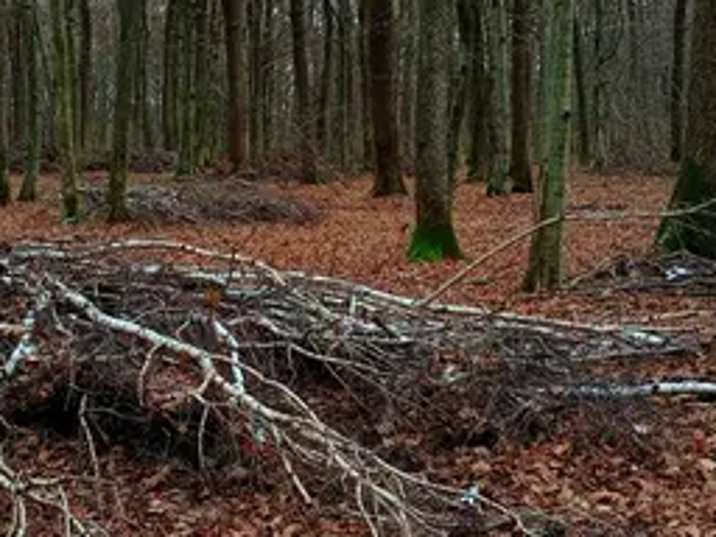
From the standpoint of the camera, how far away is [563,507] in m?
4.72

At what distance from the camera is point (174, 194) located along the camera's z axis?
50.4 ft

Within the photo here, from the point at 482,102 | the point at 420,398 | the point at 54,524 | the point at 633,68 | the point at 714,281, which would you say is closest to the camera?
the point at 54,524

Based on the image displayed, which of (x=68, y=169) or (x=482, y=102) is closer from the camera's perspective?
(x=68, y=169)

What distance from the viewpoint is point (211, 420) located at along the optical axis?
5186 mm

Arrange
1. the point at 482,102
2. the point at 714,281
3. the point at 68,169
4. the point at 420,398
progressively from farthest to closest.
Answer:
the point at 482,102, the point at 68,169, the point at 714,281, the point at 420,398

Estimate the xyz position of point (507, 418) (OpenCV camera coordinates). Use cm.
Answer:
(71, 71, 535)

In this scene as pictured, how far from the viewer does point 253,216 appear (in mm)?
14451

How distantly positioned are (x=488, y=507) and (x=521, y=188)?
1488cm

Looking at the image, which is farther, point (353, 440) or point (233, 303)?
point (233, 303)

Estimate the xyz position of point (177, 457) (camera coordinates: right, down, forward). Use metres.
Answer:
(-0.87, 0.90, 5.13)

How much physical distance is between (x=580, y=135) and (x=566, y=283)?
22703 mm

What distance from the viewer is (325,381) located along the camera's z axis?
582cm

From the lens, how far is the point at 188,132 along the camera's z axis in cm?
2241

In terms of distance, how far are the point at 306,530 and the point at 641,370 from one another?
247 cm

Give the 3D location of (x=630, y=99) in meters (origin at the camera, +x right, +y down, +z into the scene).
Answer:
(9.45, -5.98, 38.53)

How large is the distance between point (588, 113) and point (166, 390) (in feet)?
80.2

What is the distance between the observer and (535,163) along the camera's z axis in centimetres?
2495

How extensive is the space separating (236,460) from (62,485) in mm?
794

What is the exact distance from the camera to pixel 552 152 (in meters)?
8.04

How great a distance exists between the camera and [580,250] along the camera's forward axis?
11064 mm

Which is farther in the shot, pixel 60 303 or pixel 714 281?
pixel 714 281

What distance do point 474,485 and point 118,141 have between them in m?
9.64
